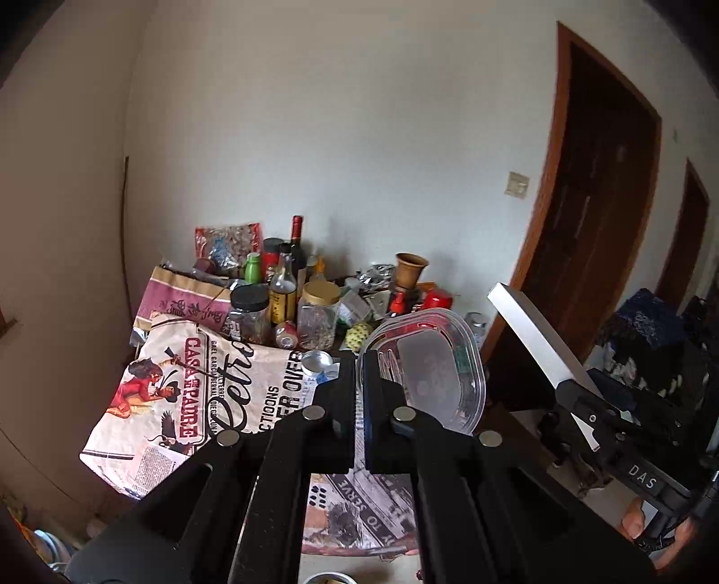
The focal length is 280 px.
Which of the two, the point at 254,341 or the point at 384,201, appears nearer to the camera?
the point at 254,341

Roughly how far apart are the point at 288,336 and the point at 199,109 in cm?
75.2

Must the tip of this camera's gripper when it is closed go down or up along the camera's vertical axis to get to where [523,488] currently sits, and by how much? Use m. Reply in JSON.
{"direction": "down", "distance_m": 0.017}

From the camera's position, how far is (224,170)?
0.72 meters

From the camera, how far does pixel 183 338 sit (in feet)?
1.68

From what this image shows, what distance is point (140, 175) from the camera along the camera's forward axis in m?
0.68

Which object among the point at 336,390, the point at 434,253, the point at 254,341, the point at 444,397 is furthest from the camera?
the point at 434,253

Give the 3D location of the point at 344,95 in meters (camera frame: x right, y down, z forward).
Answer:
(-0.044, -0.555, 0.650)

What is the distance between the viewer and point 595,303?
45.60 inches

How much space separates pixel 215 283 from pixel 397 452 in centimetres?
71.1

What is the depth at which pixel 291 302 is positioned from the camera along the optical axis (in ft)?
2.25

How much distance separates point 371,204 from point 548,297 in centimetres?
143.9

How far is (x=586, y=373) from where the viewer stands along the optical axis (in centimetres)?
15.0

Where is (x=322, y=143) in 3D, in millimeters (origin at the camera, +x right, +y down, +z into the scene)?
(-107, -424, 715)

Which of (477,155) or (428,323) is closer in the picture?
(428,323)

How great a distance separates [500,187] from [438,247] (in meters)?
0.30

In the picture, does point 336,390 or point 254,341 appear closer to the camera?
point 336,390

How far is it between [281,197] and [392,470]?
2.711 feet

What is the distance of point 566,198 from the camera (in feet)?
4.33

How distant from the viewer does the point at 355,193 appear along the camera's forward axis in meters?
0.79

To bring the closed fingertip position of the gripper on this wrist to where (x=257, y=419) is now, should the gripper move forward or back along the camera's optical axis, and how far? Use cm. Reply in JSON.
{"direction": "forward", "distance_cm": 32.2}

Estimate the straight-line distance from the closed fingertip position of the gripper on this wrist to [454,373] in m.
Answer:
0.06

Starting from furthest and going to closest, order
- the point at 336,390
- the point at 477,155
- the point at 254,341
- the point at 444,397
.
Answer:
the point at 477,155, the point at 254,341, the point at 444,397, the point at 336,390

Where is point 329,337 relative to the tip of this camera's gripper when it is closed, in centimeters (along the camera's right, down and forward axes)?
(-7.2, 8.0, 52.2)

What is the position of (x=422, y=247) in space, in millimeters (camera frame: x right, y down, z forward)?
(205, -139, 886)

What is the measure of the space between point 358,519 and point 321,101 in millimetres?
958

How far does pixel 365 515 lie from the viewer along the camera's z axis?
320 mm
